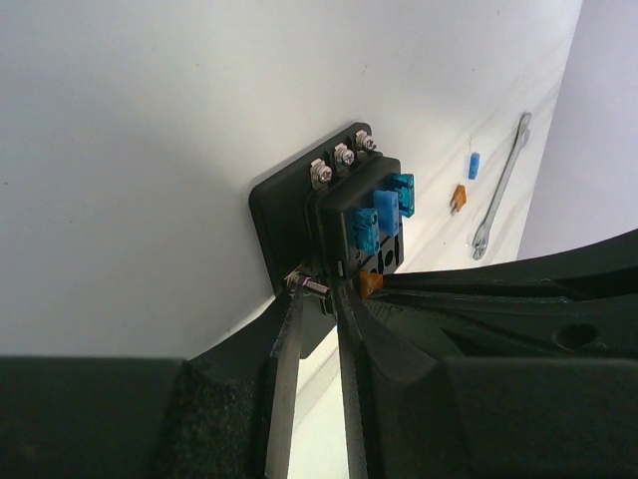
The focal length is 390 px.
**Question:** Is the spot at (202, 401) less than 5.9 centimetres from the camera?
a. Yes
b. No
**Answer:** a

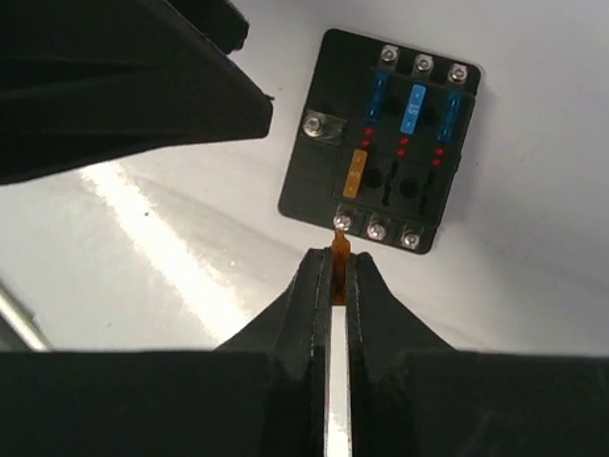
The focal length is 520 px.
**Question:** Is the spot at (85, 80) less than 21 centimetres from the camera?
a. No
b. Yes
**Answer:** b

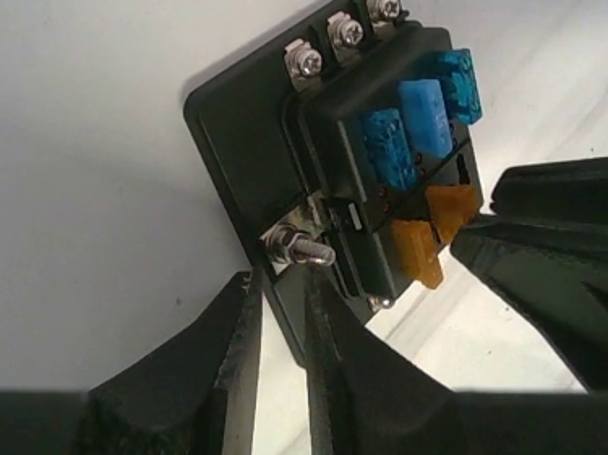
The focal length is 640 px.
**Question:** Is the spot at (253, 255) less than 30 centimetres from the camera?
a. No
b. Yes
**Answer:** b

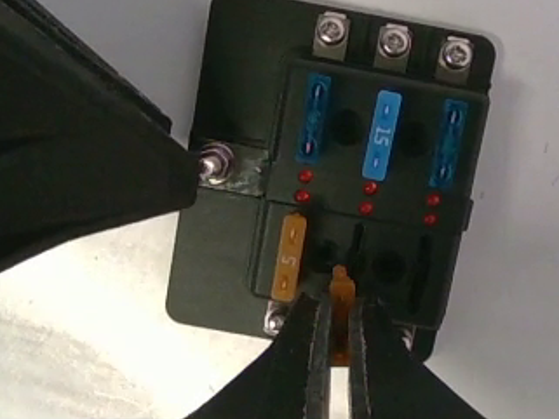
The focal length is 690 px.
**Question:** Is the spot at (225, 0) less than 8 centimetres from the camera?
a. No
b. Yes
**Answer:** a

